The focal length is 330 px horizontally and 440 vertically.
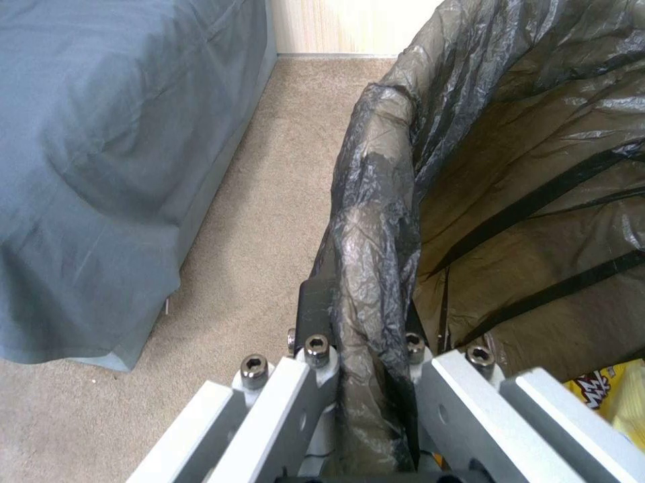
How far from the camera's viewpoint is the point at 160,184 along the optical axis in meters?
0.47

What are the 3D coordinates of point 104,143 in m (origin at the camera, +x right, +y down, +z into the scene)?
(-0.261, -0.090, 0.388)

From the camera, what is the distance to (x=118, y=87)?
415mm

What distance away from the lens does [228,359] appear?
0.54 m

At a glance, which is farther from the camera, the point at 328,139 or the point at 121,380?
the point at 328,139

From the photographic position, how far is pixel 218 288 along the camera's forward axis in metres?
0.61

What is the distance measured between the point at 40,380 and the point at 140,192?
1.138 feet

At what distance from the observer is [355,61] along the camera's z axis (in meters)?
0.97

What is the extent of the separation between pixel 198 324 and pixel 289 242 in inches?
7.94

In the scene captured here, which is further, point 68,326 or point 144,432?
point 144,432

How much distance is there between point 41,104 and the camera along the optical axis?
37.7 cm

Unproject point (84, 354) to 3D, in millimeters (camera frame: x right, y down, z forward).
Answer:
(-302, 106, 411)

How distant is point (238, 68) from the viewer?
0.66 m

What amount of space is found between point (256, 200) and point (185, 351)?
28.1 centimetres

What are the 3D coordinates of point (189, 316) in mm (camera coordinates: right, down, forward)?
(-236, 99, 583)

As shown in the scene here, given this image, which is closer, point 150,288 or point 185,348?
point 150,288

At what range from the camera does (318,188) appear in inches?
28.05

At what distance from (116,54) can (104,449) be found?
42.8 cm

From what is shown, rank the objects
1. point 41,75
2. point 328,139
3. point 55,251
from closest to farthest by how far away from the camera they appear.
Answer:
1. point 55,251
2. point 41,75
3. point 328,139

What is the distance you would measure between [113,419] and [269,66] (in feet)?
2.50

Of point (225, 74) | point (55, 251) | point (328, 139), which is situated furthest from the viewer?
point (328, 139)

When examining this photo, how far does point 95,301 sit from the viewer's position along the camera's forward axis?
38.8 cm

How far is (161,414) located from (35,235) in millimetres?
272
